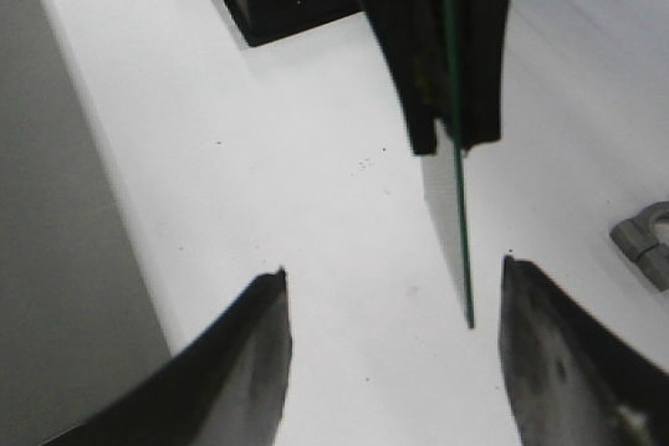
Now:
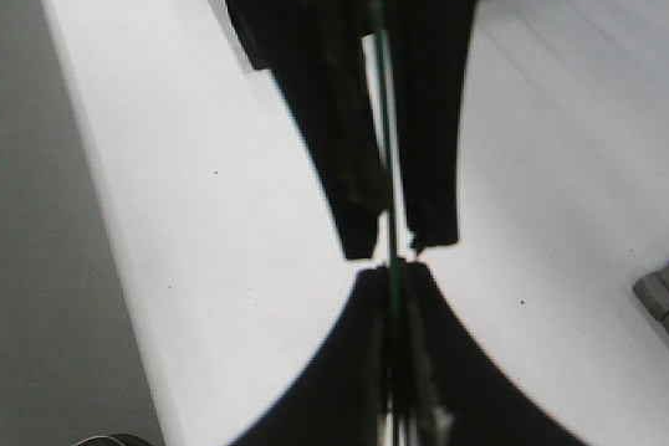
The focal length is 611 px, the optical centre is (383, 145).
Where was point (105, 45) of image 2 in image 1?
[102, 24]
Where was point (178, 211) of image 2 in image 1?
[185, 177]
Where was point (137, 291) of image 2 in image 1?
[151, 250]
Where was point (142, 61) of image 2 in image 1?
[140, 39]
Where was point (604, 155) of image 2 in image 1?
[581, 118]
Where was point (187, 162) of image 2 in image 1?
[191, 132]
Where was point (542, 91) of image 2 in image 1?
[523, 61]
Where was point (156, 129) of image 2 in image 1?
[158, 103]
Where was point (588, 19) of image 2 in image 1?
out of view
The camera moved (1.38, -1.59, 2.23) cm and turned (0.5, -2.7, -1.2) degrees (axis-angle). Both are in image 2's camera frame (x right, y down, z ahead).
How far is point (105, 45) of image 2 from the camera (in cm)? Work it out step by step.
Match in image 1: (102, 24)
Lens distortion: small
Without the rotation = (102, 24) rotated by (-0.5, 2.7, 1.2) degrees = (139, 26)
Shift in x = 139 - 105 = 34 px
Pixels from centre = 139 - 383 = -244 px
Depth = (focal length * move right - pixels from centre * move ahead) / shift = (611 * 1.38 - (-244) * 2.23) / 34 = (843.18 - (-544.12)) / 34 = 1387.3 / 34 = 40.8 cm
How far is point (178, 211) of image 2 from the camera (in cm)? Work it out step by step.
Match in image 1: (185, 177)
Lens distortion: small
Without the rotation = (185, 177) rotated by (-0.5, 2.7, 1.2) degrees = (216, 178)
Shift in x = 216 - 178 = 38 px
Pixels from centre = 216 - 383 = -167 px
Depth = (focal length * move right - pixels from centre * move ahead) / shift = (611 * 1.38 - (-167) * 2.23) / 38 = (843.18 - (-372.41)) / 38 = 1215.59 / 38 = 32.0 cm
